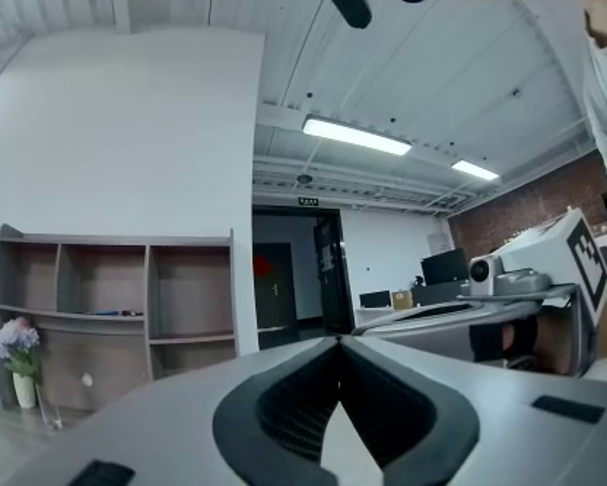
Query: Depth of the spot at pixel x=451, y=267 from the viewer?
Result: approximately 1.91 m
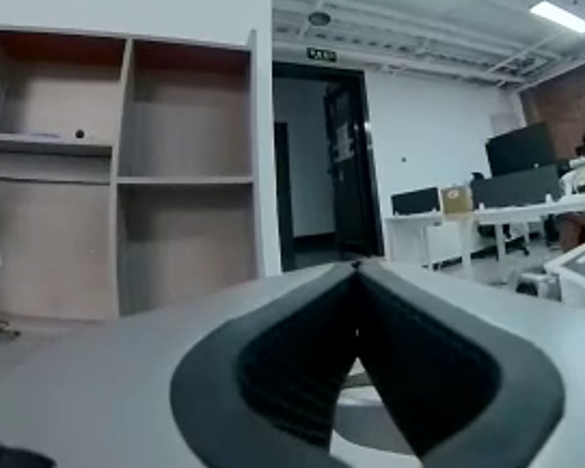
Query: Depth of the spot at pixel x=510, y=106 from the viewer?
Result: approximately 3.86 m
